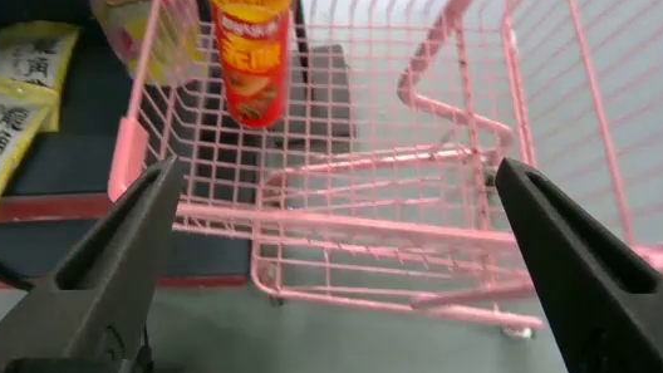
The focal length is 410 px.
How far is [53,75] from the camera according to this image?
23.34 inches

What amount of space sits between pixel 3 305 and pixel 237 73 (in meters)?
1.037

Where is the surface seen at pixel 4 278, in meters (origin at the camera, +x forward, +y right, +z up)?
(0.909, -0.757, -0.212)

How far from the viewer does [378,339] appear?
96.3cm

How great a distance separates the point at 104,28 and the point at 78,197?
0.237 metres

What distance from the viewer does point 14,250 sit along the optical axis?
927 mm

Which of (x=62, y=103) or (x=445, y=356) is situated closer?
(x=62, y=103)

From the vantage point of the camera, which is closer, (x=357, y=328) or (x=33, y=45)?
(x=33, y=45)

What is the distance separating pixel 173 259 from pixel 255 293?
0.212 metres

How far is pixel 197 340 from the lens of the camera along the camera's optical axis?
0.966m

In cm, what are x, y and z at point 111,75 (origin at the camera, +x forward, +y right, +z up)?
(61.3, -33.8, 17.0)

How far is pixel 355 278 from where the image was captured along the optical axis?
972 millimetres

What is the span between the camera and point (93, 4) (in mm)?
522

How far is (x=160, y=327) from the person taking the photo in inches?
38.33

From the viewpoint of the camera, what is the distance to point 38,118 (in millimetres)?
565

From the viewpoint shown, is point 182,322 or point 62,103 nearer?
point 62,103

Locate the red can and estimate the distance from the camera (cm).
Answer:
(251, 45), 34.3 cm

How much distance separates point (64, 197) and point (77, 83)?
0.601 feet
